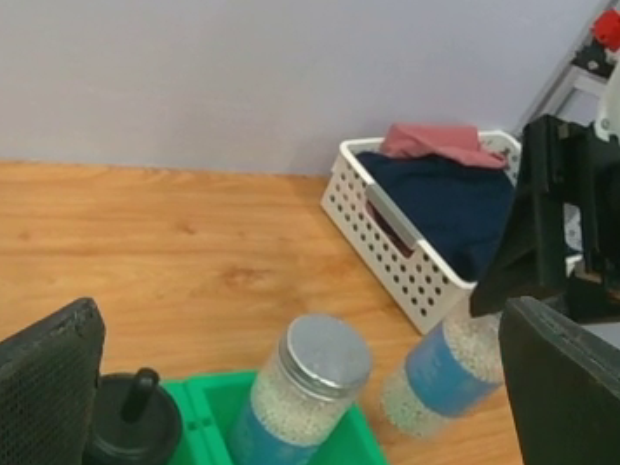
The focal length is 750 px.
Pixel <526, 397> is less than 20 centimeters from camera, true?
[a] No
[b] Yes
b

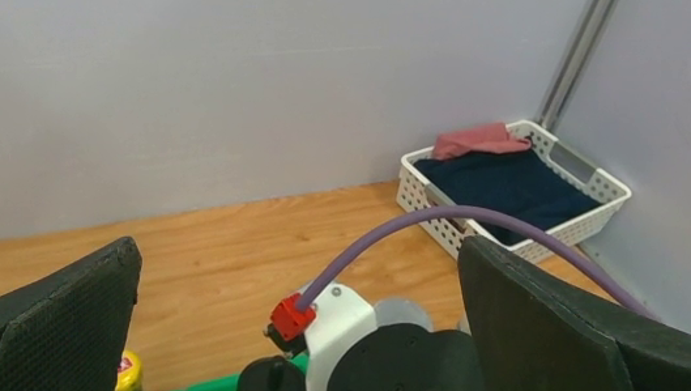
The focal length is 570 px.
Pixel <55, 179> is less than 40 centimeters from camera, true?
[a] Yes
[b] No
b

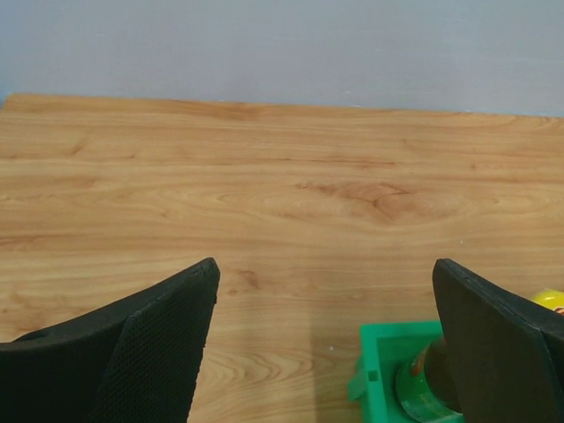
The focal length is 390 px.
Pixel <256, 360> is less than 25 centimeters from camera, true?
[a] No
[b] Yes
a

